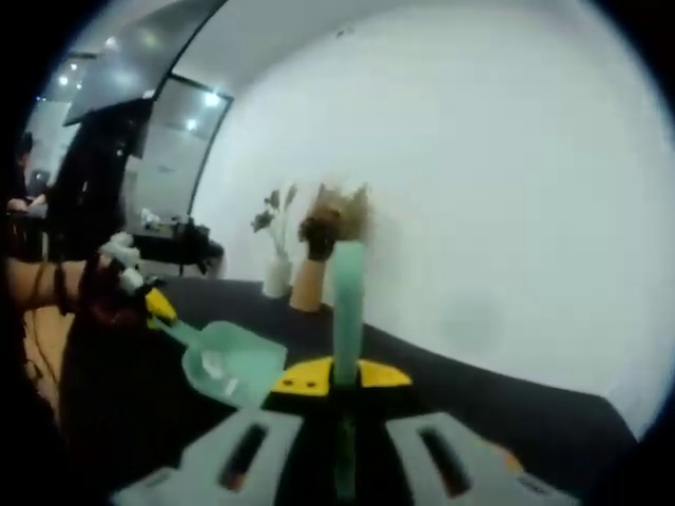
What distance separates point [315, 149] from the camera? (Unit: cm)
roughly 80.7cm
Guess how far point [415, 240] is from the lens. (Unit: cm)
roughly 54.3cm
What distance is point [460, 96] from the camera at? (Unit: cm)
roughly 47.7cm
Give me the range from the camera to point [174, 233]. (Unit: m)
roughly 1.013m
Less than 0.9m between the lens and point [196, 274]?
no
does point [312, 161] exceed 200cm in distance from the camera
no
